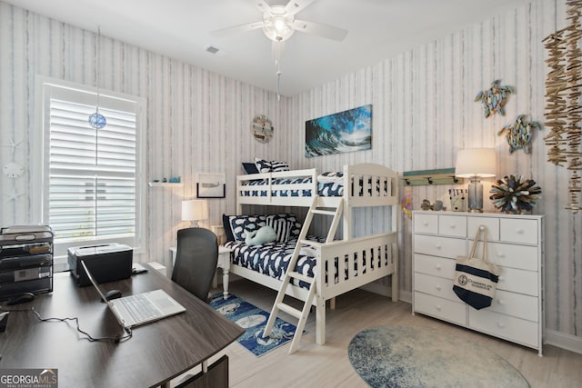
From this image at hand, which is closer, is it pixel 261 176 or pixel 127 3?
pixel 127 3

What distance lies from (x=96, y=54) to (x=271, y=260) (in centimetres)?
265

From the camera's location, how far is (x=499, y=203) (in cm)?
222

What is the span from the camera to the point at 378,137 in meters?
3.29

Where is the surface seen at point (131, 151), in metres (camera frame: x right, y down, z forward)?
(-1.70, -0.45, 2.89)

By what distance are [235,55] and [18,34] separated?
186 cm

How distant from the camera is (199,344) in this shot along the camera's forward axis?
35.4 inches

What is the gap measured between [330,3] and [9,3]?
2641 millimetres

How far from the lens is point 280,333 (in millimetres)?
2324

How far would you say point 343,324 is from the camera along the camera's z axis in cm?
249

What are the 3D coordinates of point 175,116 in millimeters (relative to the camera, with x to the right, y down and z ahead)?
(-1360, -907, 3193)

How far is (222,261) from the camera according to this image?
304cm

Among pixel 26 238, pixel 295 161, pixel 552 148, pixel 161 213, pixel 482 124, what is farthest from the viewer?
pixel 295 161

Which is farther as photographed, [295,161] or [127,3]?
[295,161]

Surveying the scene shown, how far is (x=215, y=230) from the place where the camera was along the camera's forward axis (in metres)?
3.50

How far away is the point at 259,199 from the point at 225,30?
1.91 meters

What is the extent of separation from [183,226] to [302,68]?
2.44 meters

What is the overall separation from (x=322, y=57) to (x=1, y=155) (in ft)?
10.3

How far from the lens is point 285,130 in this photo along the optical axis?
4.37 meters

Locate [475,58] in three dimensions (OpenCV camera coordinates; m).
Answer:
(1.73, -1.27, 2.56)

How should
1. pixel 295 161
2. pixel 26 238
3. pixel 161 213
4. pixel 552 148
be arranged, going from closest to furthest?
pixel 26 238
pixel 552 148
pixel 161 213
pixel 295 161

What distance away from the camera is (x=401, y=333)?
2318 mm
